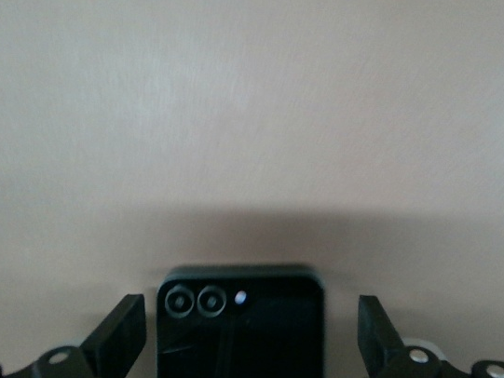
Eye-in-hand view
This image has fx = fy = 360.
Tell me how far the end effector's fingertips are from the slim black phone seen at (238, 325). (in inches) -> 0.6
